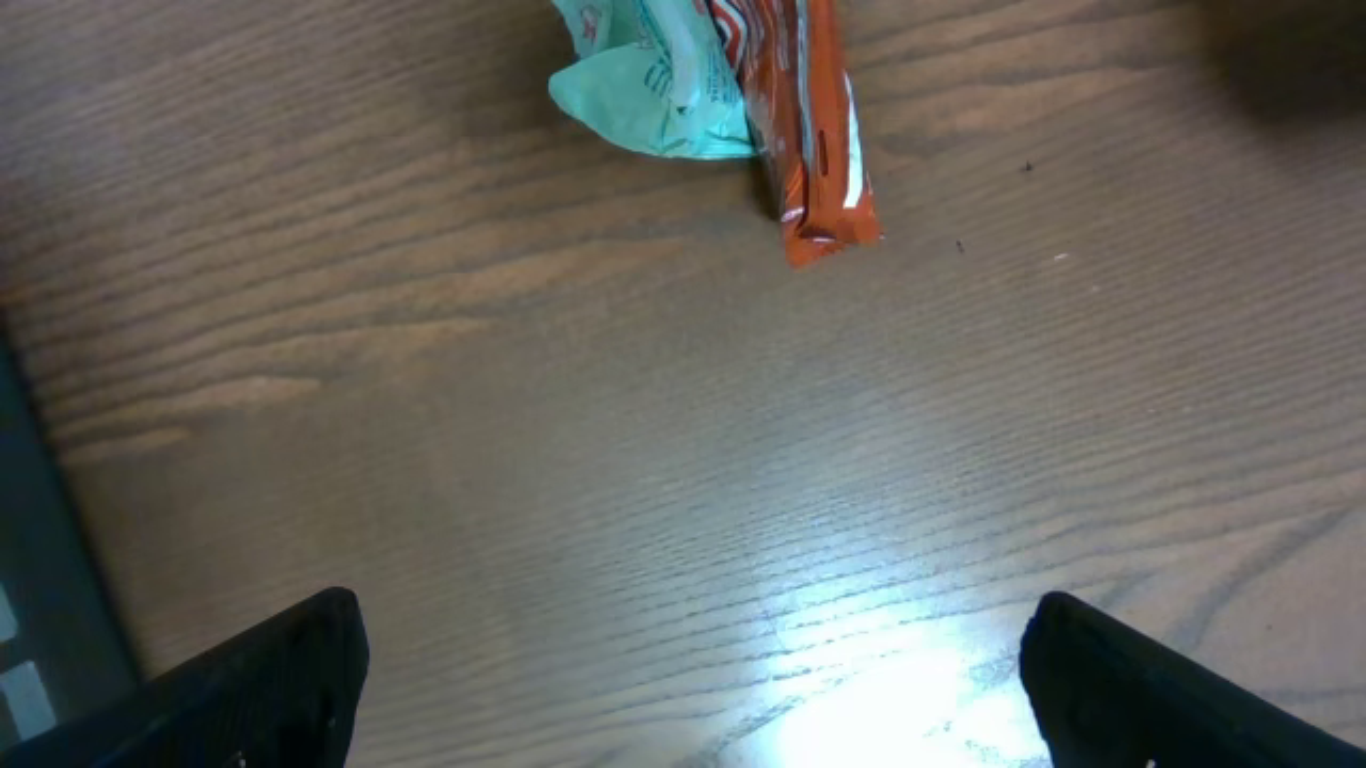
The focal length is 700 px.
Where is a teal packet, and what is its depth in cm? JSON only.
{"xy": [647, 88], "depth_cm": 22.4}
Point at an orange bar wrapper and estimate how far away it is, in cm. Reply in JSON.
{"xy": [795, 94], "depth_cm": 23.2}
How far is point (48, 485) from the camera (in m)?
0.28
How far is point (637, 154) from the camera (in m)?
0.27
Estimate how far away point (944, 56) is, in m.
0.26
